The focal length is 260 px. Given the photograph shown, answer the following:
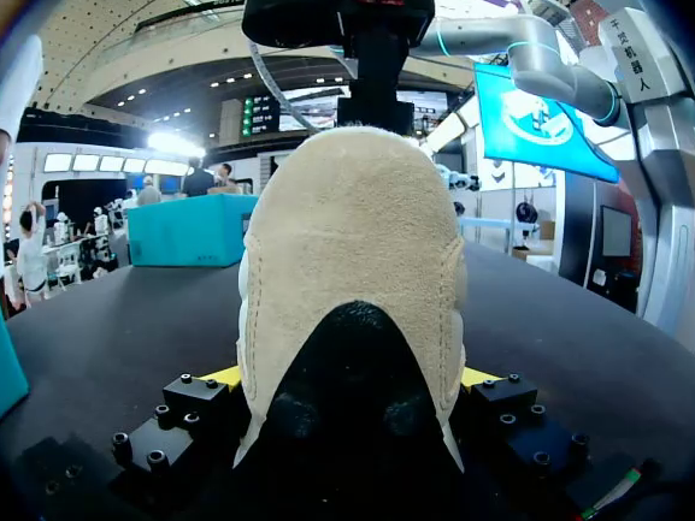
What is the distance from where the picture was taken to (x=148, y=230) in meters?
0.436

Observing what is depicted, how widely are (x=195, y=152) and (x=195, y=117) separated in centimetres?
101.2

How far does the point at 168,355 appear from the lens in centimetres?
15.7

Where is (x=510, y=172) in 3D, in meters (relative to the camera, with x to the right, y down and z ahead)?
(2.641, -1.461, 3.371)

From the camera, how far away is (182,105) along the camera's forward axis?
4.539 meters

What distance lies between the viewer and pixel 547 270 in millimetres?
1527

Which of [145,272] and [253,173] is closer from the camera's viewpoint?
[145,272]

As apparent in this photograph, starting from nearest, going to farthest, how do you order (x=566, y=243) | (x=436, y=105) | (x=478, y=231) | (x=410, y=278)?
(x=410, y=278), (x=566, y=243), (x=478, y=231), (x=436, y=105)

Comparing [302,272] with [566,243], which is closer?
[302,272]

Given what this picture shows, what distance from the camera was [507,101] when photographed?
106.4 cm

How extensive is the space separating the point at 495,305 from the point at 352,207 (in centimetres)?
26.8

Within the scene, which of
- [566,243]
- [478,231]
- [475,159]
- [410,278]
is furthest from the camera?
[475,159]

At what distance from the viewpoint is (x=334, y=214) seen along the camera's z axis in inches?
2.72

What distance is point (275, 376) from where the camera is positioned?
0.064 m

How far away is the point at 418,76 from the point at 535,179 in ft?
13.827

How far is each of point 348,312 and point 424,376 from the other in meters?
0.028

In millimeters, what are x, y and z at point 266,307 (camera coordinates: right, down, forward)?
(-23, 13, 68)

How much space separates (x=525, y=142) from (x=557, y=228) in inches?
31.16

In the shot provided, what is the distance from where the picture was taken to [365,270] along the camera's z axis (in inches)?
2.67

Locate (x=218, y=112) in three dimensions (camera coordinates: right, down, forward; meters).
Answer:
(-3.431, -3.964, 5.316)

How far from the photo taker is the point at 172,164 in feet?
15.961

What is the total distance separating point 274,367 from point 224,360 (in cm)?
13.0

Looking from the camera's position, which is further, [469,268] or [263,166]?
[263,166]
